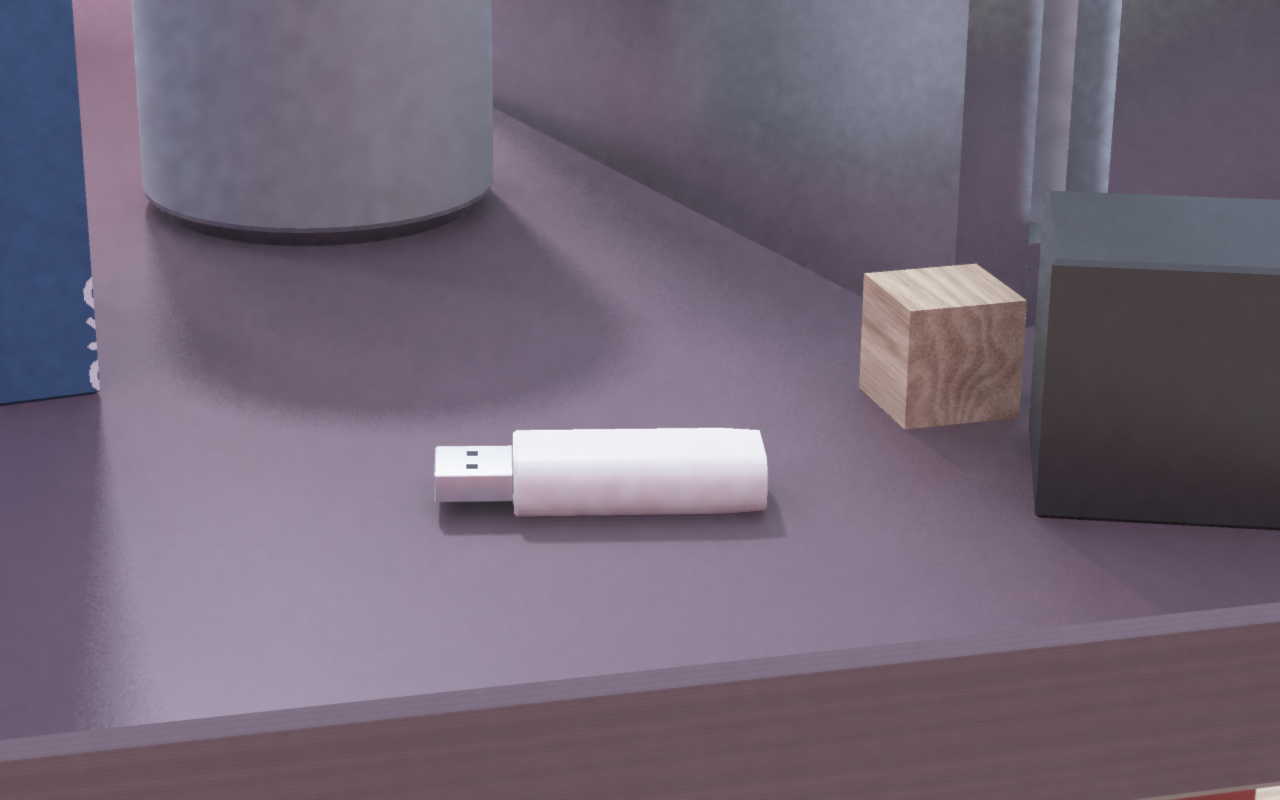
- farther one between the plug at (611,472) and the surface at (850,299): The surface at (850,299)
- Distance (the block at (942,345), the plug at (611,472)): 68 mm
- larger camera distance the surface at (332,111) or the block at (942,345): The surface at (332,111)
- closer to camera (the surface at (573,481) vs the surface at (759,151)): The surface at (573,481)
